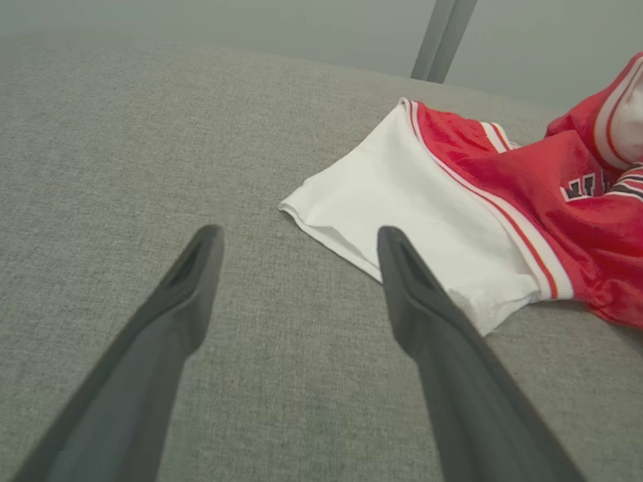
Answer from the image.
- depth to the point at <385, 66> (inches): 28
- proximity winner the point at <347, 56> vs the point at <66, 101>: point at <66, 101>
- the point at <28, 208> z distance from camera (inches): 7
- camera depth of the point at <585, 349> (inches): 8
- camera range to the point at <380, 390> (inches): 6
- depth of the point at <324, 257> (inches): 8
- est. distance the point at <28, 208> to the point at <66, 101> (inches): 5
